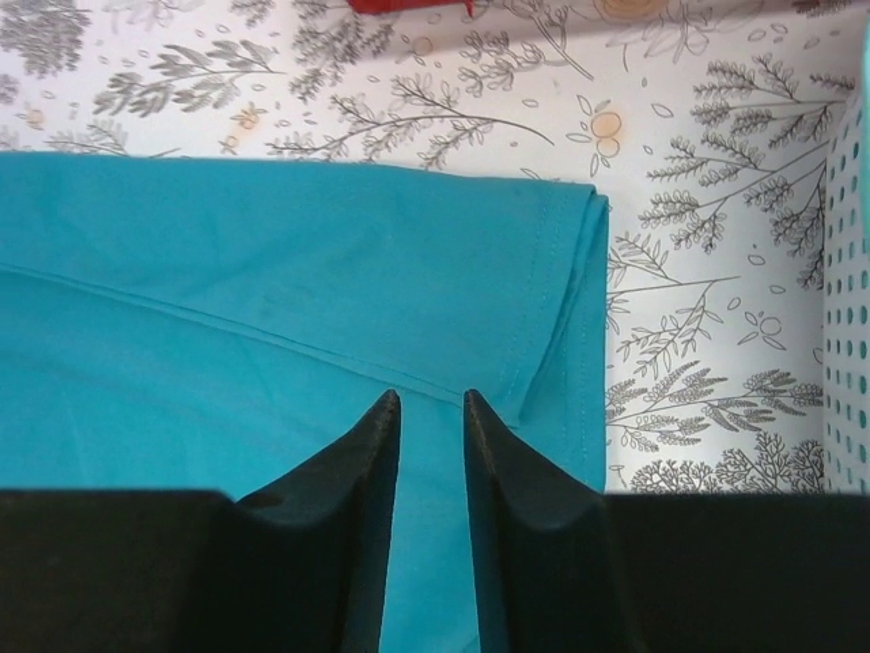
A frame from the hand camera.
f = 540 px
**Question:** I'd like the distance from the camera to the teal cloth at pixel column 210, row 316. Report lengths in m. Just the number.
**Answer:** 0.276

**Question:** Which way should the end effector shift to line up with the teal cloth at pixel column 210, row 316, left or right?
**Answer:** left

